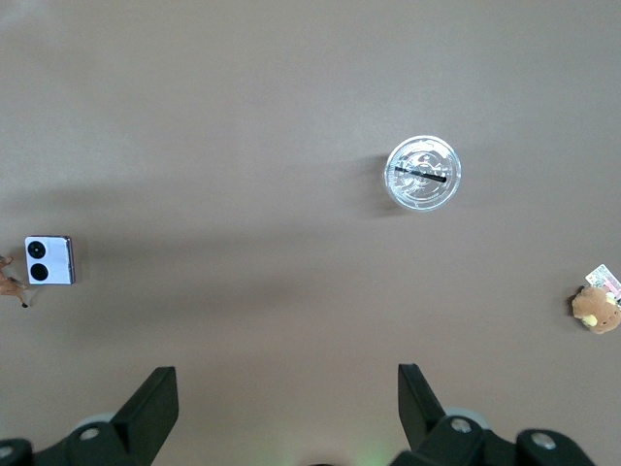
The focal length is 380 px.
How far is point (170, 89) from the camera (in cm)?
61.8
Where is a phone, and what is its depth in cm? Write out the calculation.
Position in the image: (49, 260)
Edges: (49, 236), (49, 284)
Size in pixels = 284 - 236 = 48 px
Actual size: about 8.9 cm
Depth = focal length * actual size / size in pixels = 380 * 8.9 / 48 = 70.5 cm
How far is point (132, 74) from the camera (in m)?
0.62
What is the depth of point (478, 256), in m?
0.64
